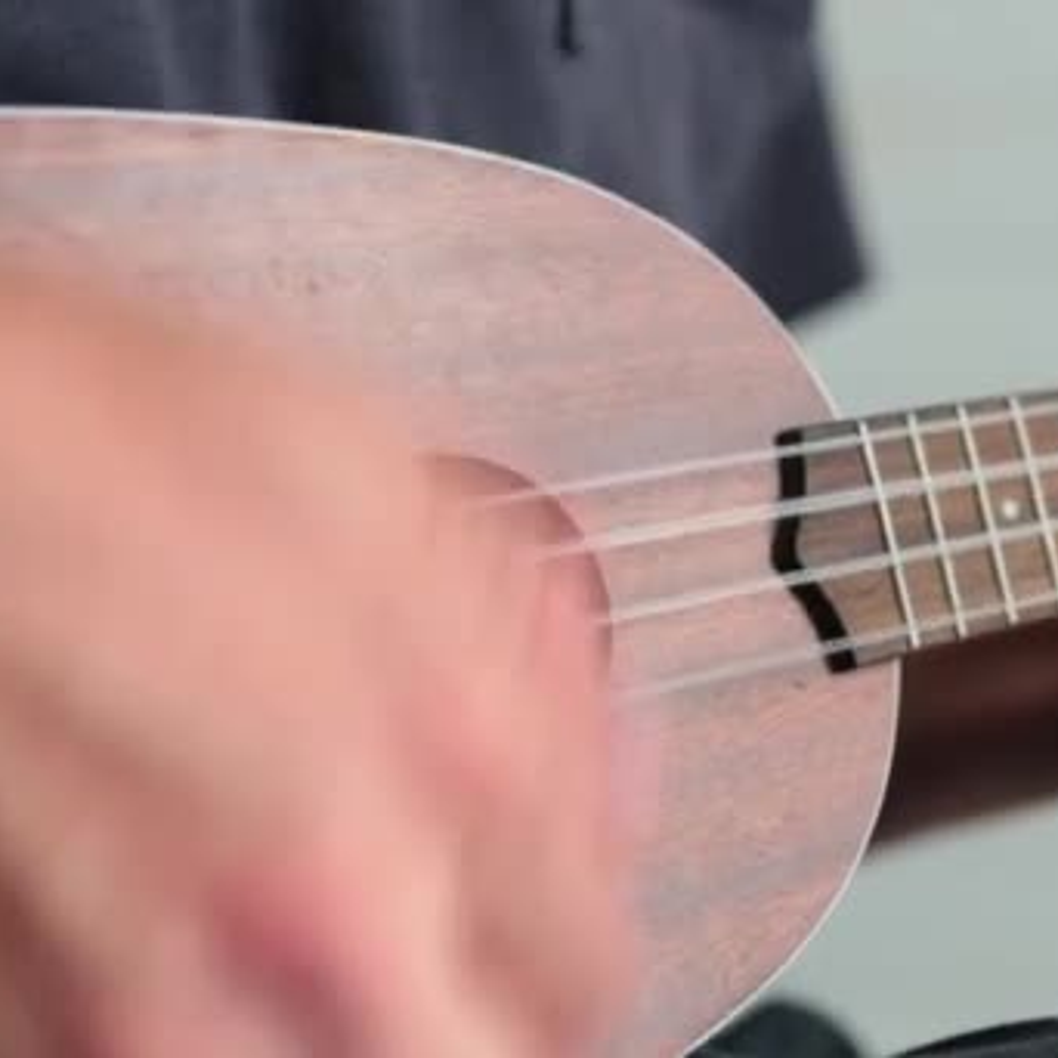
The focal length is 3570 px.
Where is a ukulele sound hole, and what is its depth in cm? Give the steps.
Location: (527, 521)
Endpoints: (431, 456), (610, 632)
Size in pixels = √((610 − 431)² + (632 − 456)²) = 251 px
True size ≈ 5.0 cm
Distance = focal length × true size / size in pixels = 3570 × 5.0 / 251 = 71.1 cm
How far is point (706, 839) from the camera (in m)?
0.739
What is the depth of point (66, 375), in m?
0.516
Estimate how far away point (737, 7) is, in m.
0.938
